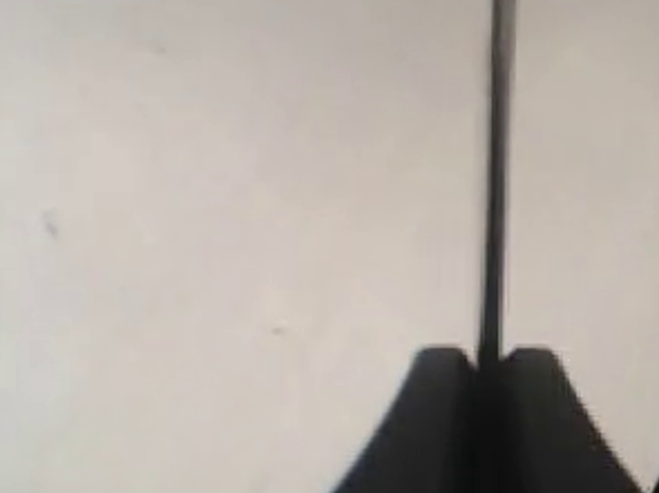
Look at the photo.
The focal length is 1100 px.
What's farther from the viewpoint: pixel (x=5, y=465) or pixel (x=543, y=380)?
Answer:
pixel (x=5, y=465)
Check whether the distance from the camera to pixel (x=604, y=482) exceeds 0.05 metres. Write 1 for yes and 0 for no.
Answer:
1
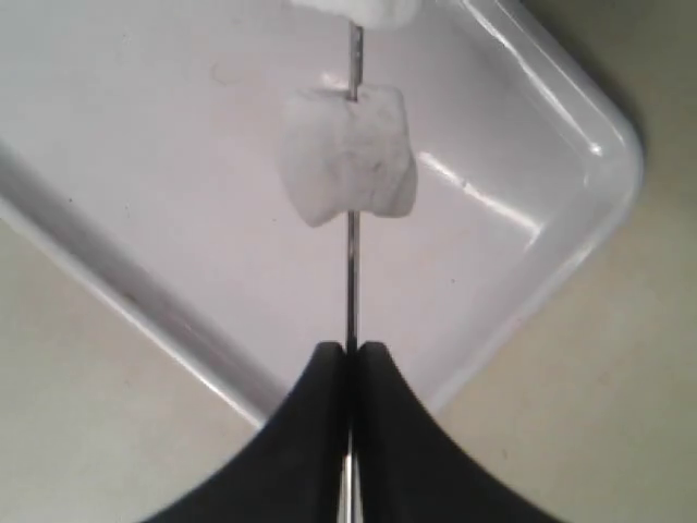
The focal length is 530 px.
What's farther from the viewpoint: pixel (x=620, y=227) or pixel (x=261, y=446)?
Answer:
pixel (x=620, y=227)
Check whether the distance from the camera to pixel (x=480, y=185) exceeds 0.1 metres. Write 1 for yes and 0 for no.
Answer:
1
